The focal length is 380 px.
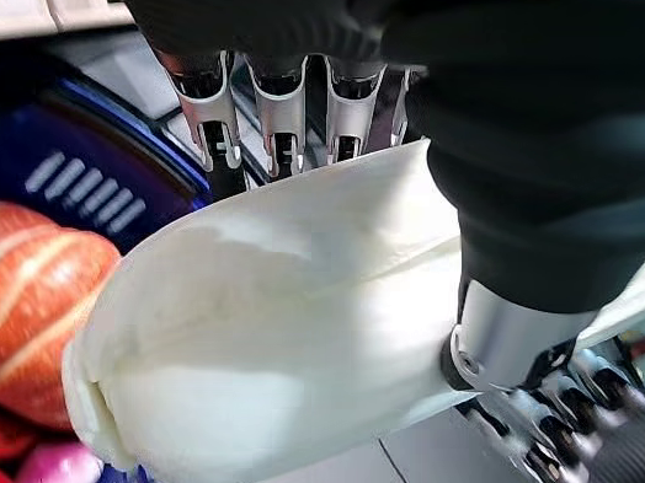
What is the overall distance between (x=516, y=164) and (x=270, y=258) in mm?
79

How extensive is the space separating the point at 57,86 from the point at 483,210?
12.96 inches

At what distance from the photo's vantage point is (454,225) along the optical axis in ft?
0.388

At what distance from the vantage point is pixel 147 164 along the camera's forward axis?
347mm

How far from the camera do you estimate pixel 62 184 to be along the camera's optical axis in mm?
340

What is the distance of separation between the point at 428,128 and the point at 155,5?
5.5cm

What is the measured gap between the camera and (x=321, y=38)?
70 millimetres

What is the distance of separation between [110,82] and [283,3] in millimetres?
302

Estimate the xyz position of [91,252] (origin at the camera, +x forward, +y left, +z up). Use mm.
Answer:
(285, 171, -8)

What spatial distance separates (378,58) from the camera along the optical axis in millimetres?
80

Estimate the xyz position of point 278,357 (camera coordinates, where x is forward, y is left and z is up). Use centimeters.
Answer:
(11.1, 1.3, -3.4)

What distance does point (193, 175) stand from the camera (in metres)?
0.360

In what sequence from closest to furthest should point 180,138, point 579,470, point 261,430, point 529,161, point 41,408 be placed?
point 529,161 → point 261,430 → point 579,470 → point 41,408 → point 180,138

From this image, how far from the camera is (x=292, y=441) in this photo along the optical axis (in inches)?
4.27

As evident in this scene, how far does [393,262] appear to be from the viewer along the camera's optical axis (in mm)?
115

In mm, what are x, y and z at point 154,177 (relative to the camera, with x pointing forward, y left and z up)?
(355, 154, 58)

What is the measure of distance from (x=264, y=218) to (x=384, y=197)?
0.128ft

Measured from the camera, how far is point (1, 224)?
27.1 centimetres

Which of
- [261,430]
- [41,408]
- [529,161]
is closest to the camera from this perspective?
[529,161]

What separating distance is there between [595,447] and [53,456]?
0.363m

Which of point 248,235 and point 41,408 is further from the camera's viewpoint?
point 41,408

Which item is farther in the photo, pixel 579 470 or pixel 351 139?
pixel 579 470
